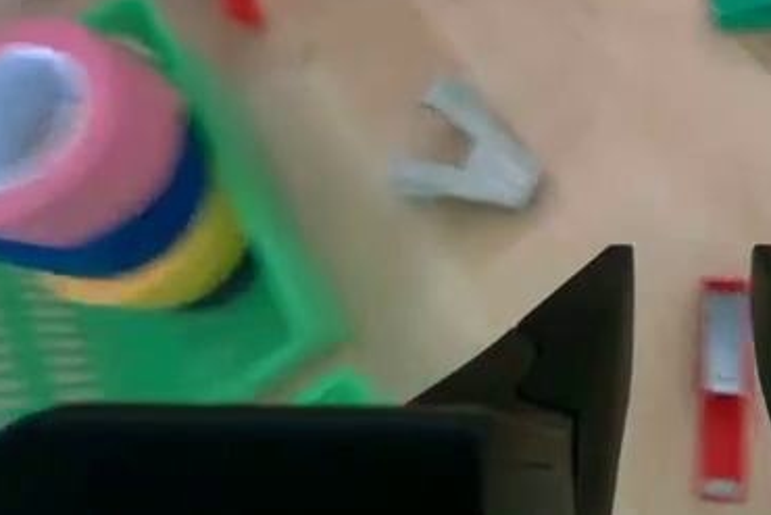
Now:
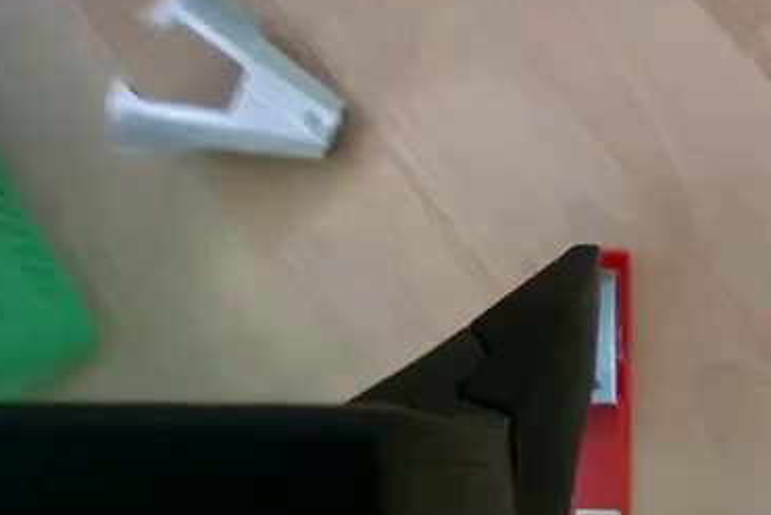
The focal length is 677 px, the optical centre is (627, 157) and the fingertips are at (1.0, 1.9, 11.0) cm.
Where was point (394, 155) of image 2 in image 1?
[570, 205]
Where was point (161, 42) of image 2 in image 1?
[421, 120]
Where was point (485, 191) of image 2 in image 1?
[635, 233]
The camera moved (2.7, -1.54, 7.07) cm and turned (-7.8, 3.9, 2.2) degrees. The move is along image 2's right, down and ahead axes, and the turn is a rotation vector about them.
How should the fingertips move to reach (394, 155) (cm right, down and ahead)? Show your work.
Same point in image 1: (570, 205)
Lens distortion: small
Without the rotation = (570, 205) rotated by (7.8, -3.9, -2.2) degrees = (523, 116)
Disparity in x = 523 - 394 = 129 px
Pixels from centre = 523 - 627 = -104 px
Depth = (focal length * move right - pixels from centre * move ahead) / disparity = (677 * 2.7 - (-104) * 7.07) / 129 = (1827.9 - (-735.28)) / 129 = 2563.18 / 129 = 19.9 cm
Right of the camera = (x - centre x) * depth / focal length = (394 - 627) * 19.9 / 677 = -6.8 cm
Down from the camera = (y - centre y) * depth / focal length = (155 - 157) * 19.9 / 677 = -0.1 cm
From the fingertips = (right, down, depth) - fingertips = (-6.8, -0.1, 19.9) - (1.0, 1.9, 11.0) = (-7.8, -2.0, 8.9) cm
Between the fingers? no
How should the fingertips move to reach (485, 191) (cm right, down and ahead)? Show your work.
Same point in image 1: (635, 233)
Lens distortion: small
Without the rotation = (635, 233) rotated by (7.8, -3.9, -2.2) degrees = (590, 141)
Disparity in x = 590 - 485 = 105 px
Pixels from centre = 590 - 627 = -37 px
Depth = (focal length * move right - pixels from centre * move ahead) / disparity = (677 * 2.7 - (-37) * 7.07) / 105 = (1827.9 - (-261.59)) / 105 = 2089.49 / 105 = 19.9 cm
Right of the camera = (x - centre x) * depth / focal length = (485 - 627) * 19.9 / 677 = -4.2 cm
Down from the camera = (y - centre y) * depth / focal length = (191 - 157) * 19.9 / 677 = 1.0 cm
From the fingertips = (right, down, depth) - fingertips = (-4.2, 1.0, 19.9) - (1.0, 1.9, 11.0) = (-5.2, -0.9, 8.9) cm
Between the fingers? no
